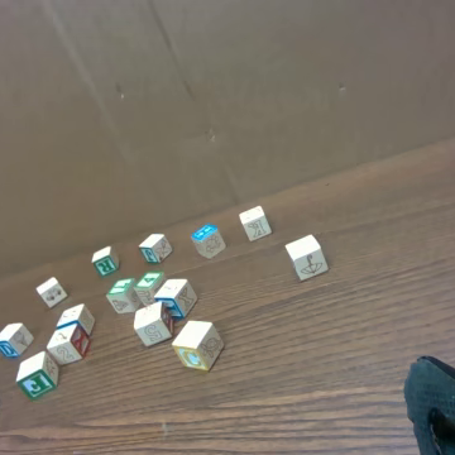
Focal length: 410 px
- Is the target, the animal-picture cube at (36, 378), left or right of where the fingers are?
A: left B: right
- A
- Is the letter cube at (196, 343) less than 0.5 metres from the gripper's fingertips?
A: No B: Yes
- B
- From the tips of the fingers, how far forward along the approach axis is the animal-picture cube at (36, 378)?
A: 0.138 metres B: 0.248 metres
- B
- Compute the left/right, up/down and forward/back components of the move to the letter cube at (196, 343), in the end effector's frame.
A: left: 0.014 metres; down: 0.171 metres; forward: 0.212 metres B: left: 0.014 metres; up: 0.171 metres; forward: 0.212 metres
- A
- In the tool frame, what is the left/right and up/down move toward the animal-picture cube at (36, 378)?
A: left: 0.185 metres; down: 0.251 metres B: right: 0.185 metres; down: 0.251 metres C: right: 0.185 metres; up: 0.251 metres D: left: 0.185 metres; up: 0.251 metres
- A
